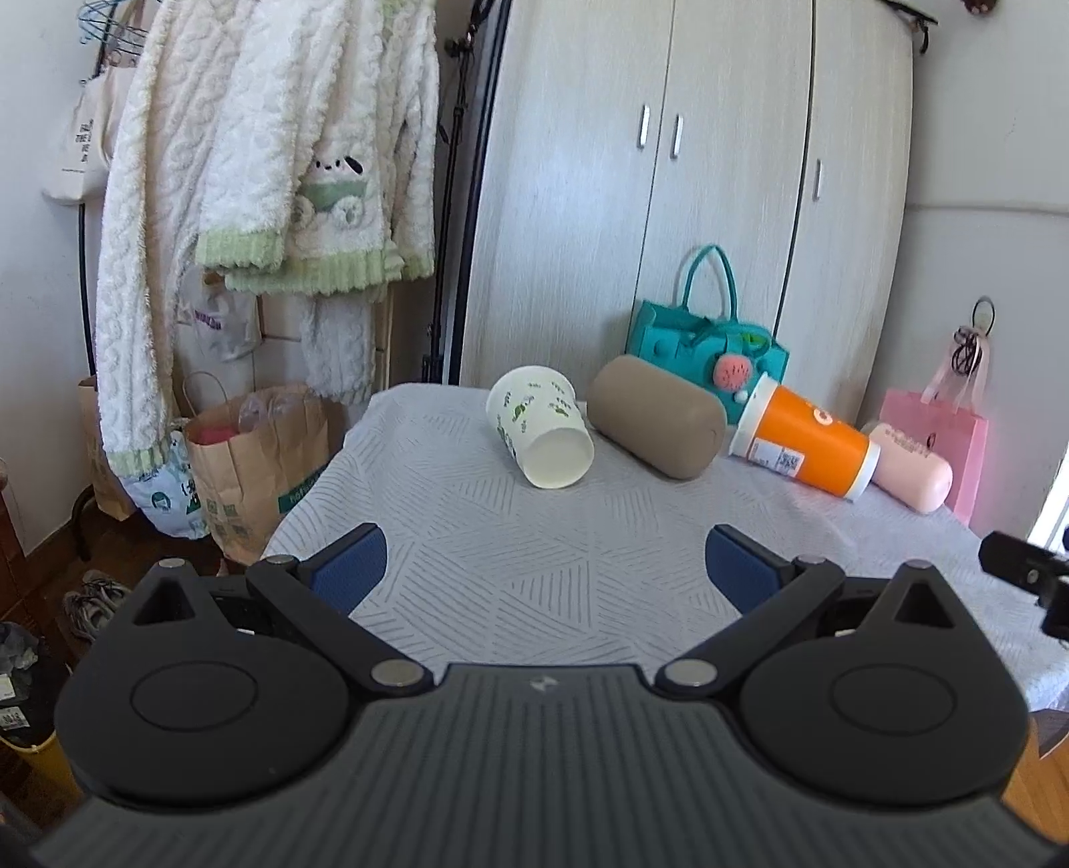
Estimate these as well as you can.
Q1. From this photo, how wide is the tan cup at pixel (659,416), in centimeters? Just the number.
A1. 7.6

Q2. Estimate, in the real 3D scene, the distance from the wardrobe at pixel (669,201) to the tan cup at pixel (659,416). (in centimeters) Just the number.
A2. 71.7

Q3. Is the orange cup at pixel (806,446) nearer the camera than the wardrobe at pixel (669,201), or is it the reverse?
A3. orange cup

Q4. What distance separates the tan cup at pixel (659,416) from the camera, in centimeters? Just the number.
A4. 37.8

